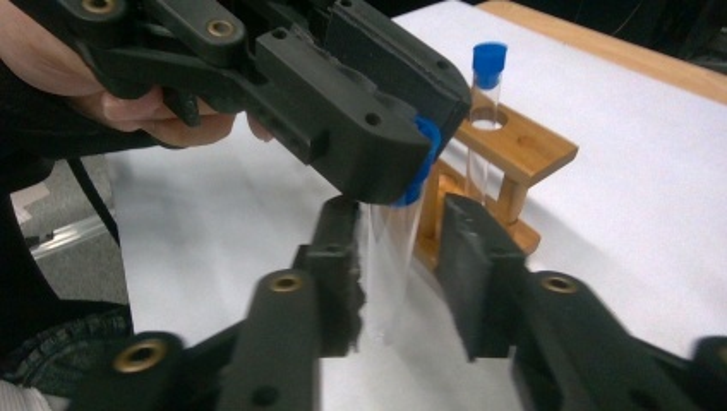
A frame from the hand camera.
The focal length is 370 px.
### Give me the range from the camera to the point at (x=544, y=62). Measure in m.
The point at (x=544, y=62) sits about 0.410 meters away.

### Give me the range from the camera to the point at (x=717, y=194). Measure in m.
The point at (x=717, y=194) sits about 0.264 meters away.

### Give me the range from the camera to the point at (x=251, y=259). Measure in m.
The point at (x=251, y=259) sits about 0.258 meters away.

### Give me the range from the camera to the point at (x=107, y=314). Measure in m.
The point at (x=107, y=314) sits about 0.305 meters away.

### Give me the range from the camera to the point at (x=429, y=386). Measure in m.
The point at (x=429, y=386) sits about 0.192 meters away.

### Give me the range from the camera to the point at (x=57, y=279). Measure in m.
The point at (x=57, y=279) sits about 1.073 meters away.

